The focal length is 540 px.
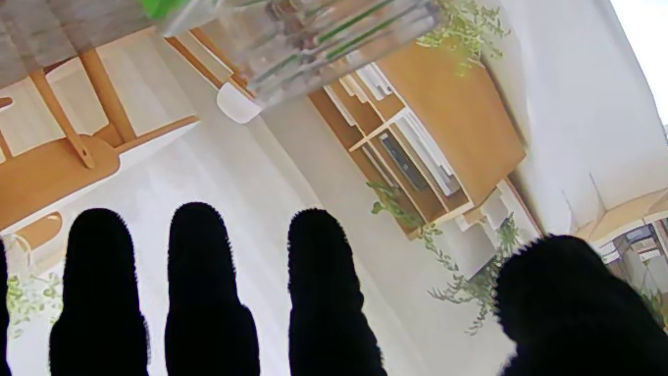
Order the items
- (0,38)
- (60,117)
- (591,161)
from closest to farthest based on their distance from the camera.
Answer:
(0,38), (60,117), (591,161)

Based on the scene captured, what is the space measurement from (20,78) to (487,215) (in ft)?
1.767

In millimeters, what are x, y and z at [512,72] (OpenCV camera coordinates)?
(242, -163, 795)

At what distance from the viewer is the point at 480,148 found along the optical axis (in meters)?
0.704

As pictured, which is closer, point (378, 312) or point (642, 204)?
point (378, 312)

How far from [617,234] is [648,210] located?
95mm

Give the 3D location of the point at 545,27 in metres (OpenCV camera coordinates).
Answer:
(0.316, -0.246, 0.877)

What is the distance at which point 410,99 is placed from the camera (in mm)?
674

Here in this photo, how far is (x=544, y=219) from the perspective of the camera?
736 millimetres

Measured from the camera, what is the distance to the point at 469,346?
60.5 cm

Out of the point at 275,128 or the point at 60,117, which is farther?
the point at 275,128

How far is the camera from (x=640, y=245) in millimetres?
962

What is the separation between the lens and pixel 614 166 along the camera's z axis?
2.841 ft

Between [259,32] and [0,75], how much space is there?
0.415m

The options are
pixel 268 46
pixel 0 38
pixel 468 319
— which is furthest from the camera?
pixel 468 319

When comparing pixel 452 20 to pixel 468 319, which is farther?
pixel 452 20

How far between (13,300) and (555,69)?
787 mm

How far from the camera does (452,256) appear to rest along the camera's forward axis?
62.7 cm

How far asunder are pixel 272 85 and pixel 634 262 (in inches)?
38.10

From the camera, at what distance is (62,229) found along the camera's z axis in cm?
44.1

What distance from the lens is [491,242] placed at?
669 millimetres

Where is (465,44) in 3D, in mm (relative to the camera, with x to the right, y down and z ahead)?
(172, -194, 756)

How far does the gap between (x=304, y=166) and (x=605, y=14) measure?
691mm
